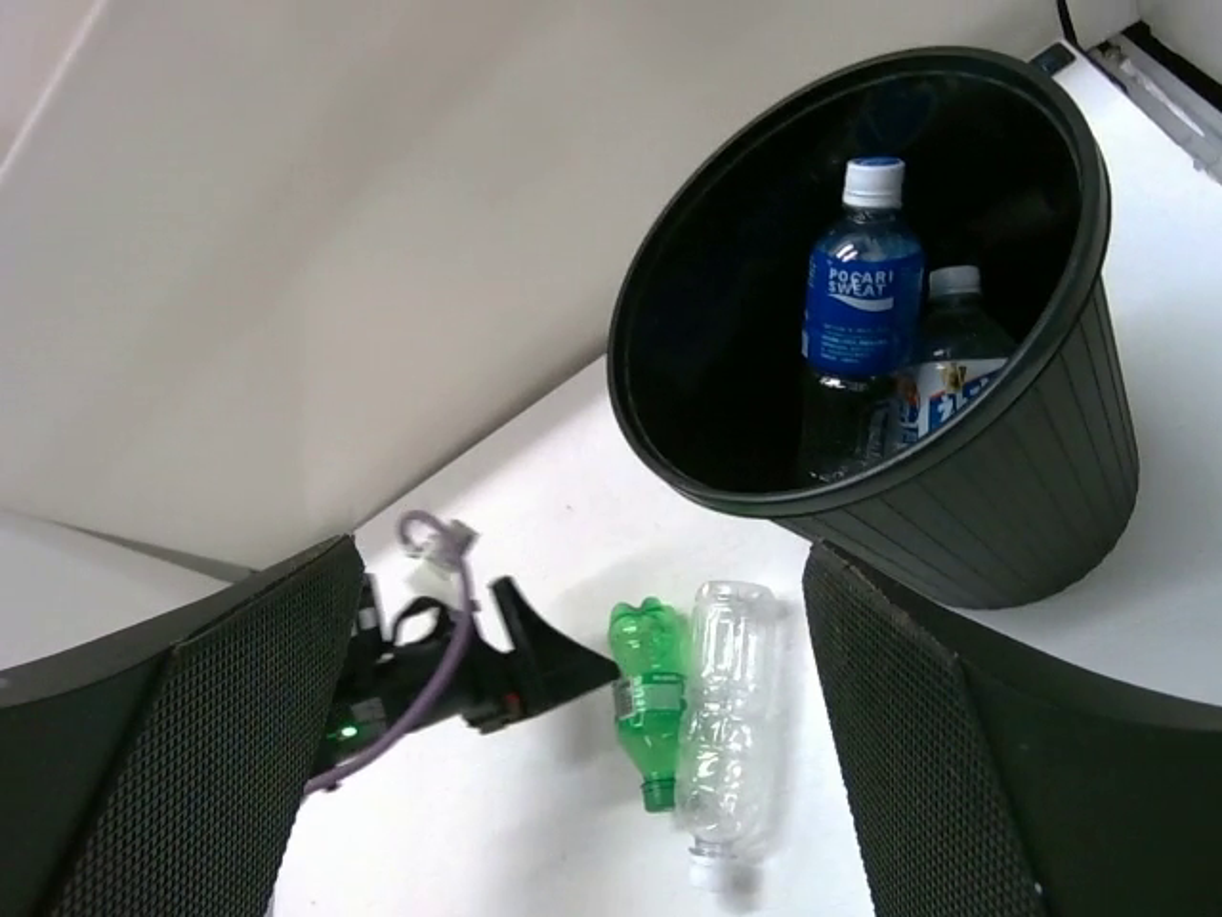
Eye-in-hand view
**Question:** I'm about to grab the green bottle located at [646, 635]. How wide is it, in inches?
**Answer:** approx. 2.1in

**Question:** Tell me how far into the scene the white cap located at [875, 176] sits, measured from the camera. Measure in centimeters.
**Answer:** approx. 39.4cm

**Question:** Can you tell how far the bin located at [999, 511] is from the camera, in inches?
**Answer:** approx. 13.5in

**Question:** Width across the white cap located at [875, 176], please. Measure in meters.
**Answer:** approx. 0.029m

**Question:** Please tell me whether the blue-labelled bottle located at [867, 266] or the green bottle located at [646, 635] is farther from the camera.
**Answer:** the green bottle

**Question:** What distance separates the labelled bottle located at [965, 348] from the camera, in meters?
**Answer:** approx. 0.439m

